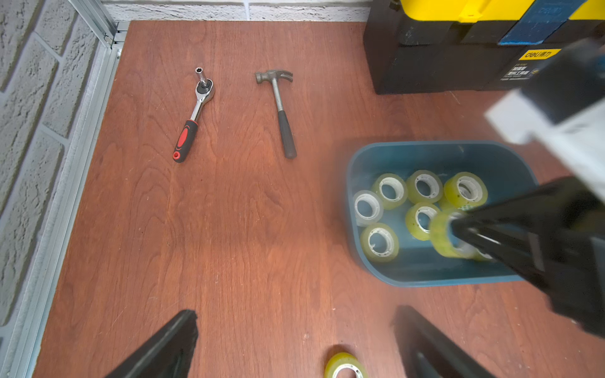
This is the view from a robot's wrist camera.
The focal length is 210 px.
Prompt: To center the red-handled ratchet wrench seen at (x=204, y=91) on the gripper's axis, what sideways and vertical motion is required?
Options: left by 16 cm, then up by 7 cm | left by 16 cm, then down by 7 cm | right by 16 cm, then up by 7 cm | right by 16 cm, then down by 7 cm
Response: left by 16 cm, then up by 7 cm

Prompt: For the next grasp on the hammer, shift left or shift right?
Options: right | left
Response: left

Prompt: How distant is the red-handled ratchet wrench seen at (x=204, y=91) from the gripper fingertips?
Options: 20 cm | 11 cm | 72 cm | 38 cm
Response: 38 cm

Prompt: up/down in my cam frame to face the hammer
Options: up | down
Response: up

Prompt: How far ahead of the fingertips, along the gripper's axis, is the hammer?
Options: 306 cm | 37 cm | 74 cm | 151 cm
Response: 37 cm

